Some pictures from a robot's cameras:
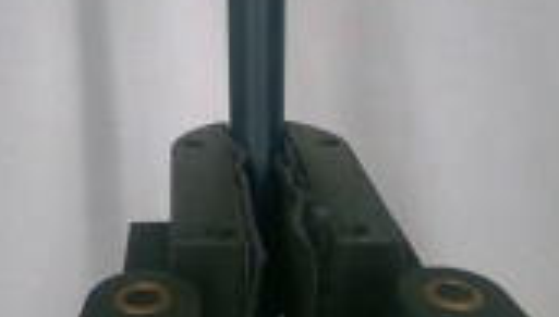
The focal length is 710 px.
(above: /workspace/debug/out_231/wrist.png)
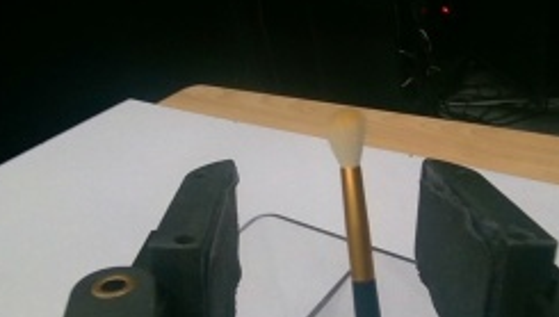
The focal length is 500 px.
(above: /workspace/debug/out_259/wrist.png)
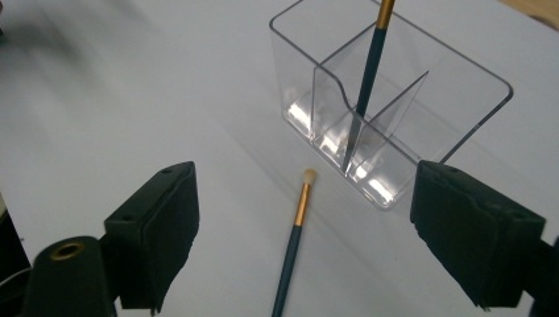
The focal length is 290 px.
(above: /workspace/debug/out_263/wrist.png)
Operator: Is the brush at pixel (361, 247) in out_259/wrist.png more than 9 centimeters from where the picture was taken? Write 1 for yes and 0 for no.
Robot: 1
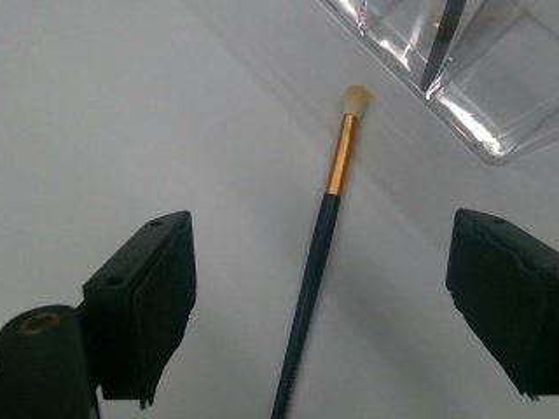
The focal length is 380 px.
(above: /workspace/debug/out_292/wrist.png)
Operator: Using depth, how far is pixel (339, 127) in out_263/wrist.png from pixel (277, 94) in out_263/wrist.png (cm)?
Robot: 10.9 centimeters
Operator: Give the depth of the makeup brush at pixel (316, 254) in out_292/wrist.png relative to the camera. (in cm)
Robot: 15.9 centimeters
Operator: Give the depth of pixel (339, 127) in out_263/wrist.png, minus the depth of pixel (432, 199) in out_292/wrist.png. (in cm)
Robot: 2.7 centimeters
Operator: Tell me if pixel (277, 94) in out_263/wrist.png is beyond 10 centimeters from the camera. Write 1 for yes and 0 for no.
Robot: 1
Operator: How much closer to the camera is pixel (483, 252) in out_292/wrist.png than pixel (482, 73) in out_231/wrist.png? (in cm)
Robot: 9.8 centimeters
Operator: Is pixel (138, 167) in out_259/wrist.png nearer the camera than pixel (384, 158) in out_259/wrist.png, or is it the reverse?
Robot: pixel (384, 158) in out_259/wrist.png
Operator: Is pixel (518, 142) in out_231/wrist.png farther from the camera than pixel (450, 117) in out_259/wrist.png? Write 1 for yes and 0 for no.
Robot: 0
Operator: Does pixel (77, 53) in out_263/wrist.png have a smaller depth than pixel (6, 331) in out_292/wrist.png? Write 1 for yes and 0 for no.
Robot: 0
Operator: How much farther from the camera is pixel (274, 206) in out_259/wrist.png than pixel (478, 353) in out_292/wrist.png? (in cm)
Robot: 22.0 centimeters
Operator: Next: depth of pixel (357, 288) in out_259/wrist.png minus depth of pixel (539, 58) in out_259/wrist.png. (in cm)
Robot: -145.3 centimeters
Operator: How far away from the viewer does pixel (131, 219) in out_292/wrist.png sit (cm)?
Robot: 17.9 centimeters
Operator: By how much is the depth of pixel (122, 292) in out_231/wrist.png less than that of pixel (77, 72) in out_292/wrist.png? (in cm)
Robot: 12.0 centimeters
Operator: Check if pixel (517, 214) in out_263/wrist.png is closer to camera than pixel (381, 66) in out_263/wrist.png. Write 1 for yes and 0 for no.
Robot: 1
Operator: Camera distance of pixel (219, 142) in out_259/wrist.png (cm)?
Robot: 48.2 centimeters
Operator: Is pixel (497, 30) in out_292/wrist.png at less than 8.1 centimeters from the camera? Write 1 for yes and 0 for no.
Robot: 0
